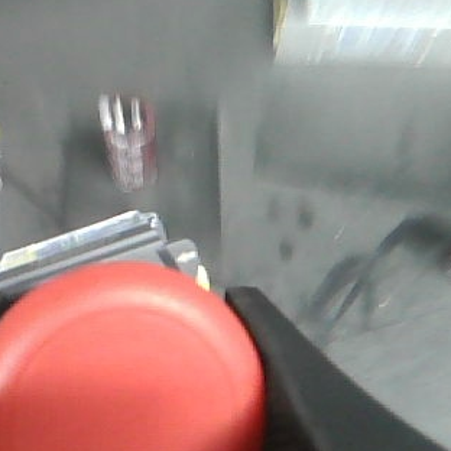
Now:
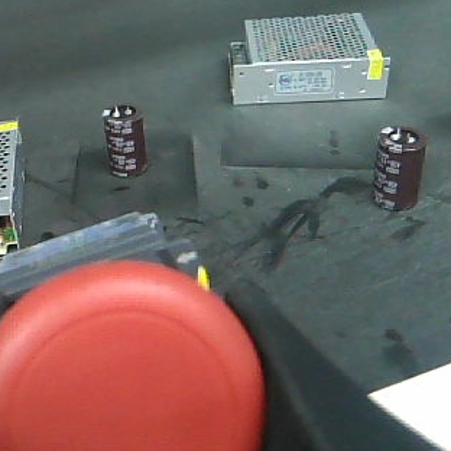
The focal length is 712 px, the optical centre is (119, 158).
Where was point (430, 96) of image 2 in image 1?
out of view
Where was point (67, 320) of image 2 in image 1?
moved
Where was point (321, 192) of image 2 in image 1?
[381, 244]
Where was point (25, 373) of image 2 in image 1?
moved
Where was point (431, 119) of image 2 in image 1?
out of view
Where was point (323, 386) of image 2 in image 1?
on the gripper
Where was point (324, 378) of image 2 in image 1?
on the gripper
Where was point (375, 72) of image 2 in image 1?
out of view
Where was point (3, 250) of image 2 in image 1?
out of view
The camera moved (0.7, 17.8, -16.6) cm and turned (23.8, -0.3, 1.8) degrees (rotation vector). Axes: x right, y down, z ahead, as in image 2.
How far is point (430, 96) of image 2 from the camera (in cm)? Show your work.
In image 1: out of view, so can't triangulate
Estimated depth ≈ 61.5 cm
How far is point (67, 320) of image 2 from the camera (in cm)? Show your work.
In image 1: it moved, so can't triangulate
Estimated depth ≈ 8.9 cm
